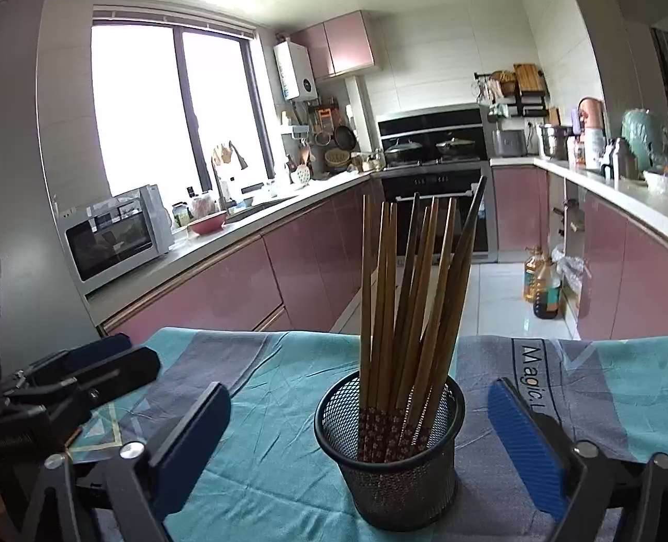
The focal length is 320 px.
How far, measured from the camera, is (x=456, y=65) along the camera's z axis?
2149mm

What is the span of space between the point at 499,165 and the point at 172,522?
2344 mm

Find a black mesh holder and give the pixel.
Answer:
[397,477]

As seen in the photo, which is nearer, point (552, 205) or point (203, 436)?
point (203, 436)

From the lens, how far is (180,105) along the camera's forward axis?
1.582 m

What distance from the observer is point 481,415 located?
240 millimetres

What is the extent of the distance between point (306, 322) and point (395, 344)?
131.4 cm

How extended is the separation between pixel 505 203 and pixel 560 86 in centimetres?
103.7

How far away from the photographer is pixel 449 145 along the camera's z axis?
6.943ft

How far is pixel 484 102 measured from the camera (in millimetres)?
2184

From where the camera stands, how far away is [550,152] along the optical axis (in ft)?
5.074

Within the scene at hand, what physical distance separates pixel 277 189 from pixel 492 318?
64.93 inches

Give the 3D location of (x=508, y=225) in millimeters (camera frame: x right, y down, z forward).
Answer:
(1251, -351, 2053)

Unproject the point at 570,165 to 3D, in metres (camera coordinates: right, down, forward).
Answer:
(1.237, -0.598, 1.284)

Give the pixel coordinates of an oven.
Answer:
(440, 191)

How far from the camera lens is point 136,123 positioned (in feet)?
4.309

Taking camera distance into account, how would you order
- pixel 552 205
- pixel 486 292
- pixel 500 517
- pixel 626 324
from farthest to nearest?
pixel 486 292, pixel 552 205, pixel 626 324, pixel 500 517

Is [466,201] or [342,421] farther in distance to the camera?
[466,201]

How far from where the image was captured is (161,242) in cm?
95.4
